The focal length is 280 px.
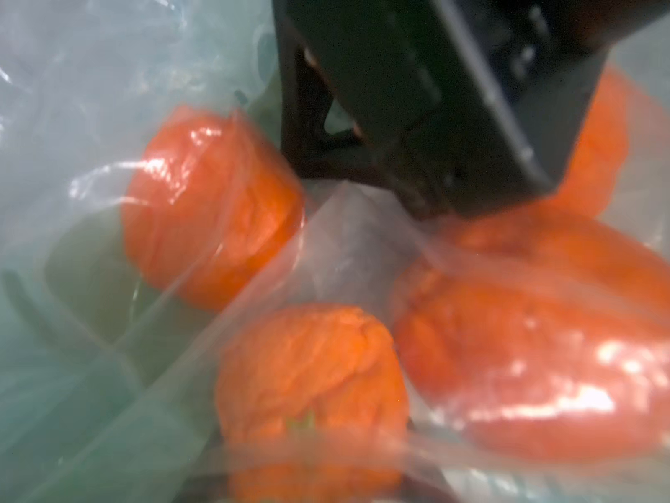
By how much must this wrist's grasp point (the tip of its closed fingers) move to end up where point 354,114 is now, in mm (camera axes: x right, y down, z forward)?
(12, -73, -45)

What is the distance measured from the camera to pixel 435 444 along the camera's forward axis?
0.290ft

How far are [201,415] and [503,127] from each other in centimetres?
12.5

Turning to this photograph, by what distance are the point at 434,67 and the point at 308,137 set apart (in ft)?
0.216

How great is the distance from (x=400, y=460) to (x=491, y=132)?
0.072 meters

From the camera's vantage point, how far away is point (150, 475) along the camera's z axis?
0.326 ft

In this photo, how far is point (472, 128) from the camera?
4.4 cm

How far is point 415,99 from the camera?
0.044m

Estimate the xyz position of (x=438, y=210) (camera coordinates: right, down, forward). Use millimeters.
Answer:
(19, -7, 55)

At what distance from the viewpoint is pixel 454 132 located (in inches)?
1.76

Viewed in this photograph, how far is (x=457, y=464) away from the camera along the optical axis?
0.304 feet

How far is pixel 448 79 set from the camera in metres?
0.041

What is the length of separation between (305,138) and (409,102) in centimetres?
6.2

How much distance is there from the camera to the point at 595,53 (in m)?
0.054

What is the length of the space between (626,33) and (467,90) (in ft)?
0.103

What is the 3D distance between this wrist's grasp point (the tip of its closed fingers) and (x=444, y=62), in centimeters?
9.6

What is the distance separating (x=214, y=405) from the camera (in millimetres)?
80

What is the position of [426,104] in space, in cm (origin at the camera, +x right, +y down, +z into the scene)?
(1.3, -2.1, 4.4)

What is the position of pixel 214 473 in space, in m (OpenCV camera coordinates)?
(-0.030, 0.052, 0.068)
